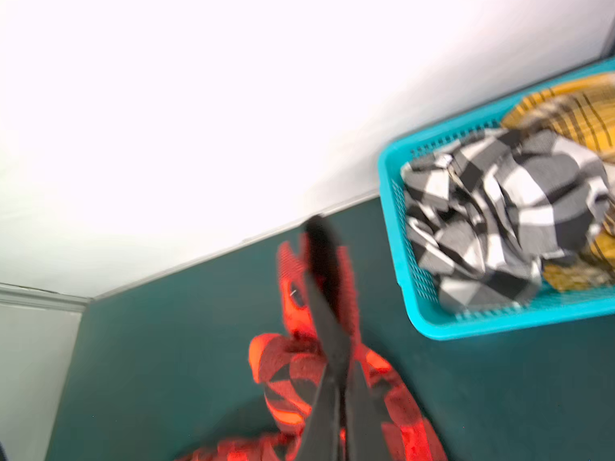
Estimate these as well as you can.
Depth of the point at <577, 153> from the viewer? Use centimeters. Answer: 25.7 centimeters
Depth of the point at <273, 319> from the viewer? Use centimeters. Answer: 50.8 centimeters
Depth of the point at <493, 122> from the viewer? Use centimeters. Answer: 35.6 centimeters
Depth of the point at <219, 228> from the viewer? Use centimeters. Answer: 58.1 centimeters
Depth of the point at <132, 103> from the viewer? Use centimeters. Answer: 34.1 centimeters
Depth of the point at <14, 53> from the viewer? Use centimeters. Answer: 29.1 centimeters
